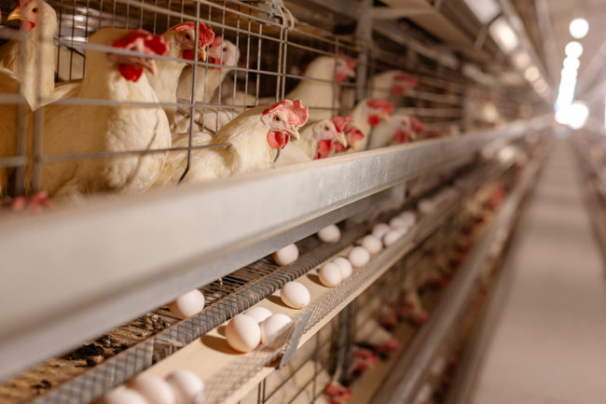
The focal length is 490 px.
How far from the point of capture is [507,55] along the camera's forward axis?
12.9 ft

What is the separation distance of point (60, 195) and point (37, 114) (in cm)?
35

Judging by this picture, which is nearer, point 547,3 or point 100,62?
point 100,62

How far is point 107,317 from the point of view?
51 cm

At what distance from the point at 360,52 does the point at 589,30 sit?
22.6ft

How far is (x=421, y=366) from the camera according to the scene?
189 centimetres

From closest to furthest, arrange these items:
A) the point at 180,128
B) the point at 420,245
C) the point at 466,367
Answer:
the point at 180,128 → the point at 466,367 → the point at 420,245

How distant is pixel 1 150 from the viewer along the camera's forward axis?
0.83 meters

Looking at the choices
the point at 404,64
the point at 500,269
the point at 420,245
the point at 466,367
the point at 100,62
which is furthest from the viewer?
the point at 500,269

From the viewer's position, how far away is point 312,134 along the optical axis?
1379mm

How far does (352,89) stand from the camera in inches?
82.9

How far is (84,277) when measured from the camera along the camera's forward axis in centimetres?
40

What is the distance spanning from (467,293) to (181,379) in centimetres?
246

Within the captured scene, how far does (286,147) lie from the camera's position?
1263mm

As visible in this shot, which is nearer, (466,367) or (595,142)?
(466,367)

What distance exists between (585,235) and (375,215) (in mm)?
4506

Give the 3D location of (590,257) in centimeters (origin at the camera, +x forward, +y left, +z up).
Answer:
(473, -279, -53)

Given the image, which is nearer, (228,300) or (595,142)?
(228,300)

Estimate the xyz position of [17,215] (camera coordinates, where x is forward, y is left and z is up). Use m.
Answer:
(0.45, 0.27, -0.01)

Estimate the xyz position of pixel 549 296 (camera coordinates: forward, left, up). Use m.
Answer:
(3.75, -1.90, -0.73)

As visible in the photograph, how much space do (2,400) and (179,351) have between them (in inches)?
10.4

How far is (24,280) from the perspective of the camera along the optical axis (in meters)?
0.36

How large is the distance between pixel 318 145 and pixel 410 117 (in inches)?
34.7
